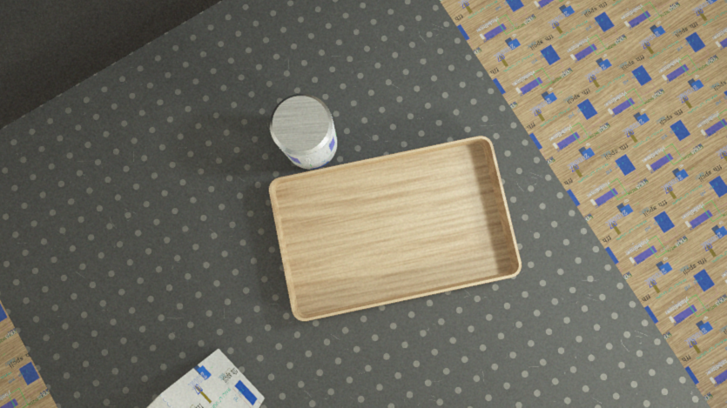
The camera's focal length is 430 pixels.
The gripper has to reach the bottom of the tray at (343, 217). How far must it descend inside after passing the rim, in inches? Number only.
1.2

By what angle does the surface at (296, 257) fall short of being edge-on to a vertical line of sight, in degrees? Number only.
90

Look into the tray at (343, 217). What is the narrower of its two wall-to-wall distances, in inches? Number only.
7.3

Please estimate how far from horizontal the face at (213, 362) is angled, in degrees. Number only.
90

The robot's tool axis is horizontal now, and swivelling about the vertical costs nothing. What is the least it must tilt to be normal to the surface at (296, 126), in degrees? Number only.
90

